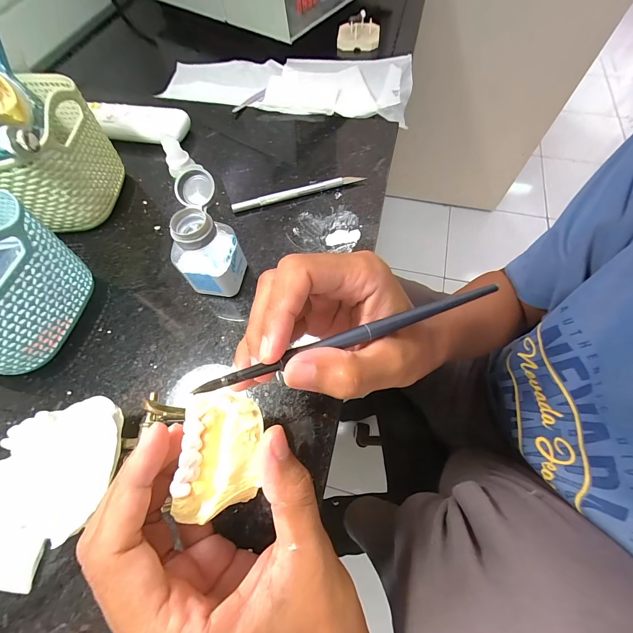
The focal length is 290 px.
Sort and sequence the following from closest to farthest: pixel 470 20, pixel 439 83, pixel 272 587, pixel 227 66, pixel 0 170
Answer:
pixel 272 587
pixel 0 170
pixel 227 66
pixel 470 20
pixel 439 83

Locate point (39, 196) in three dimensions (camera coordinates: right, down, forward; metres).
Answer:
(-0.228, -0.099, 0.237)

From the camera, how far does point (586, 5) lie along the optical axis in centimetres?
82.5

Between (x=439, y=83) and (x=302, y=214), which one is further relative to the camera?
(x=439, y=83)

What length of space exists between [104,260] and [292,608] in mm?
299

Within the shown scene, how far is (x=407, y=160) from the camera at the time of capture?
3.423ft

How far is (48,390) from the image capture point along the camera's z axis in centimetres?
22.1

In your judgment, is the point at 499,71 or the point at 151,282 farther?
the point at 499,71

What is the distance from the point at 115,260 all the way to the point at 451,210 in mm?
1369

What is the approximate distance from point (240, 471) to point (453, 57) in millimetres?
1065

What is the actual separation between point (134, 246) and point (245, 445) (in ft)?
0.787

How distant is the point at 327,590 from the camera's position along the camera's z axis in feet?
0.381

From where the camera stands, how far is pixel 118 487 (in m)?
0.108

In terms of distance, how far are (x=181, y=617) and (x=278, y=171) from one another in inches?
13.27

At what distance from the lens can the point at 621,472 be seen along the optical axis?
7.74 inches

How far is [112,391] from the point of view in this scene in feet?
0.713

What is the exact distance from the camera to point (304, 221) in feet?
0.926

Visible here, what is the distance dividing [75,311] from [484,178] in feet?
4.445

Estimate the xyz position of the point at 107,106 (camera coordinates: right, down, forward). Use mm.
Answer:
(-244, -245, 337)

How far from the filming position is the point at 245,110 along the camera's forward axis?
14.31 inches

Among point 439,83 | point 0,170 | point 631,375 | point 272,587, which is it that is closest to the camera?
point 272,587

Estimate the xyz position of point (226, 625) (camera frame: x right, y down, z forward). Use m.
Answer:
(-0.032, 0.109, 0.102)

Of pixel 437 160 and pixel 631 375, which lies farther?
pixel 437 160
